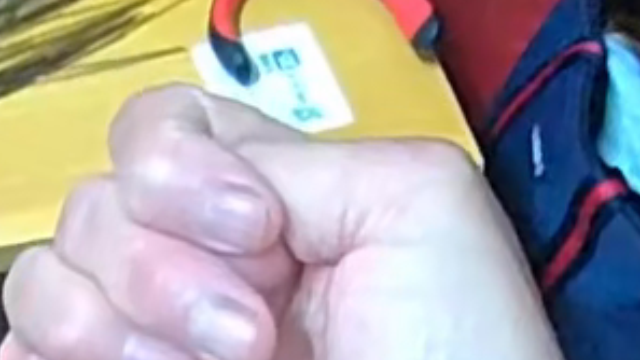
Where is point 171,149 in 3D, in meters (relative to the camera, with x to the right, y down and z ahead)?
(-0.025, -0.005, 0.208)

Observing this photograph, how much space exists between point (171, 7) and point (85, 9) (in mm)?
37

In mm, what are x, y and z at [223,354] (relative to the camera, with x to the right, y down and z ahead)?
(-16, 29, 204)

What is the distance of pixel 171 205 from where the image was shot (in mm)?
207

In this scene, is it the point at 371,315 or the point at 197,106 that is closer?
the point at 371,315

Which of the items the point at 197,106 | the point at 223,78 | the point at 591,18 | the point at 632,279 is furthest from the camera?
the point at 591,18

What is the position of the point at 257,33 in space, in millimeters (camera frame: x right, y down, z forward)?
(-26, -60, 498)

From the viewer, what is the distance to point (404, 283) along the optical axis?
199mm

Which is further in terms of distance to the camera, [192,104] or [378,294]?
[192,104]

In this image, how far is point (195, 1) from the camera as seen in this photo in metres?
0.51

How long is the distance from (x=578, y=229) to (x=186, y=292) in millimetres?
649

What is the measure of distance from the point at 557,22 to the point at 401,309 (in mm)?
755

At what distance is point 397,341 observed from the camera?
0.20 metres

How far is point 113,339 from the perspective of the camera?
0.21m

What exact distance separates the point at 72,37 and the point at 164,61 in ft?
0.14

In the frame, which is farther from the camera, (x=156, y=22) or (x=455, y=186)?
(x=156, y=22)

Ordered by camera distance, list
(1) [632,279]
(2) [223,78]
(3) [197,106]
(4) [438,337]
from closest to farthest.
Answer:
(4) [438,337]
(3) [197,106]
(2) [223,78]
(1) [632,279]

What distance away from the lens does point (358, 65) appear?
0.49 m

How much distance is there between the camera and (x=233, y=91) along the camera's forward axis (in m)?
0.48

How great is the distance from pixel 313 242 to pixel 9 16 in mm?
330

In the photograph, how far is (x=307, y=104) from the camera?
475 mm

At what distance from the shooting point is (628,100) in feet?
3.16

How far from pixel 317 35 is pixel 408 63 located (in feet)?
0.13
